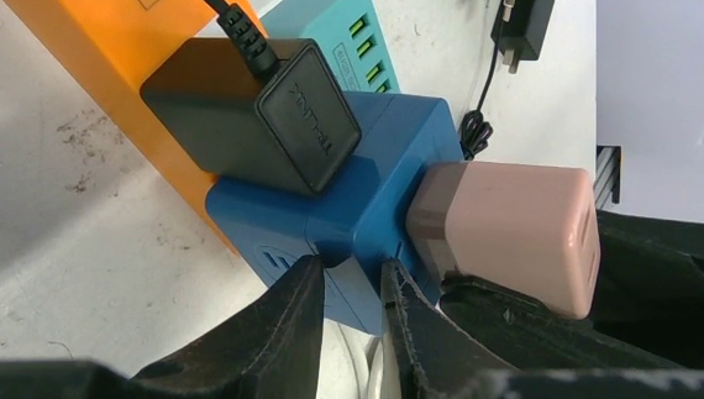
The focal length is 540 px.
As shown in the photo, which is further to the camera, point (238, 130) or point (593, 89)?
point (593, 89)

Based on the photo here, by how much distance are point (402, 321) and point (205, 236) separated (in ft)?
0.446

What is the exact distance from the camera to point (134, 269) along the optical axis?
0.627 feet

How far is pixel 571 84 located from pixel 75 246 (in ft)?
1.576

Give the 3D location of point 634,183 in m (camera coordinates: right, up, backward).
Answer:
(0.394, 0.022, -0.731)

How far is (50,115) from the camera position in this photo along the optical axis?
0.161 m

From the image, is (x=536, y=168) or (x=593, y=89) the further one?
(x=593, y=89)

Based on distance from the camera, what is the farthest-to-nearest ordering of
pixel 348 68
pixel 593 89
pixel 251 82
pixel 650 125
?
pixel 650 125 → pixel 593 89 → pixel 348 68 → pixel 251 82

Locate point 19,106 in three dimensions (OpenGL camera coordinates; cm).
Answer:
(-9.5, 2.6, -15.4)

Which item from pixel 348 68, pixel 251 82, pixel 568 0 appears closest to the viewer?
pixel 251 82

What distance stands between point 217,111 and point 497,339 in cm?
9.4

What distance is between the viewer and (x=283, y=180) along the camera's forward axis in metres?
0.141

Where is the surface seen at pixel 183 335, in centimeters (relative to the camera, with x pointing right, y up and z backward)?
(-6.7, -5.4, -21.3)

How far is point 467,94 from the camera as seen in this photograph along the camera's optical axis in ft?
1.183

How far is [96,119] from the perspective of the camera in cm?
17.2

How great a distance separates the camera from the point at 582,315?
140 millimetres

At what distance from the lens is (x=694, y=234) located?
0.510ft

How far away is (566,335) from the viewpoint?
0.450 ft

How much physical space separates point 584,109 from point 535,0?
0.827 ft

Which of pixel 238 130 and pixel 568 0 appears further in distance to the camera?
pixel 568 0

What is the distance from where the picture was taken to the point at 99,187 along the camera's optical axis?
0.177 m

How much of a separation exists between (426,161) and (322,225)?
0.125ft

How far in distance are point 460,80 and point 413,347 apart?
0.957ft
